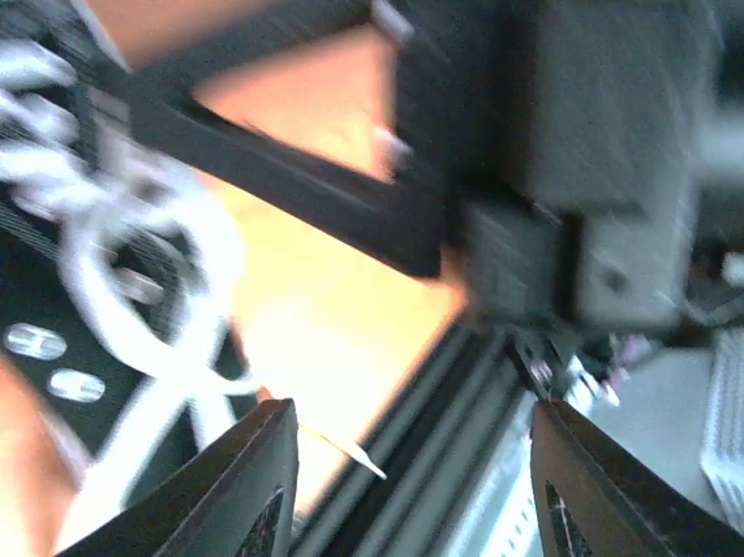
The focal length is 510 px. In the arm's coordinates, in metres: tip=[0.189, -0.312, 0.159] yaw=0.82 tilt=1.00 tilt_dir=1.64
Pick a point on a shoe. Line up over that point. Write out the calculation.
Shoe: at (120, 264)
Where the gripper would land: (415, 430)
Error right in the image ≈ -0.026 m
Error up in the image ≈ 0.043 m
Image right, in the arm's axes = (cos(yaw), sin(yaw)) = (cos(0.82), sin(0.82)) = (0.682, 0.731)
Image up, in the arm's axes = (-sin(yaw), cos(yaw)) = (-0.731, 0.682)
Move = error right · image right + error up · image up = -0.026 · (0.682, 0.731) + 0.043 · (-0.731, 0.682) = (-0.049, 0.010) m
Target = tip + move = (0.189, -0.312) + (-0.049, 0.010) = (0.140, -0.302) m
Length of the move = √((-0.049)² + 0.010²) = 0.050 m
Lined up before the move (within 0.02 m)? 0.050 ≥ 0.02, so no
